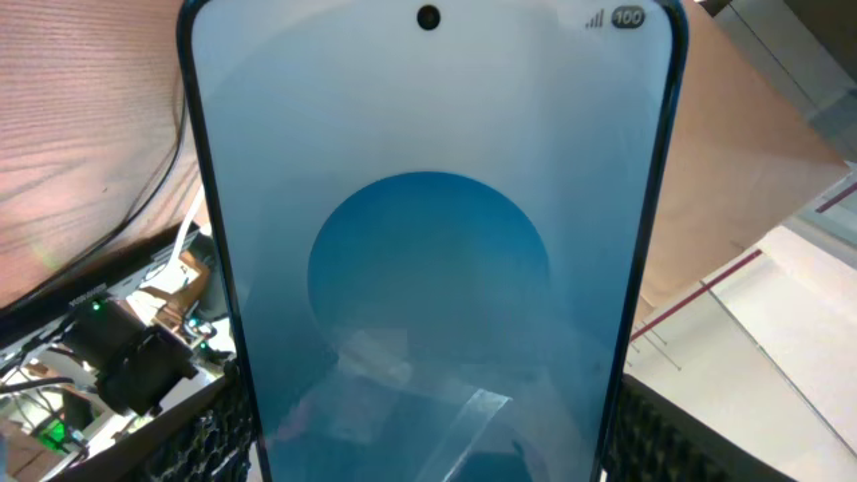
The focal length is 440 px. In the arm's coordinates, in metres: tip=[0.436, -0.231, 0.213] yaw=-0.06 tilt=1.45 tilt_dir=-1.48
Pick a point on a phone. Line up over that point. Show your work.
Phone: pixel (433, 134)
Spot straight below the gripper: above the image
Gap right in the image ≈ 0.043 m
Gap up in the image ≈ 0.012 m, after correcting for the viewing angle (in raw pixels, the point is below the landing spot)
Image right, in the arm's axes = (cos(yaw), sin(yaw)) = (cos(-0.06), sin(-0.06)) = (0.998, -0.060)
Image up, in the arm's axes = (-sin(yaw), cos(yaw)) = (0.060, 0.998)
Move = gap right × image right + gap up × image up = 0.043 × (0.998, -0.060) + 0.012 × (0.060, 0.998) = (0.044, 0.009) m
Goal = tip + move = (0.436, -0.231) + (0.044, 0.009) = (0.480, -0.222) m
Length of the move = √(0.044² + 0.009²) = 0.045 m
Lined up before moving (within 0.02 m)? 0.045 ≥ 0.02, so no
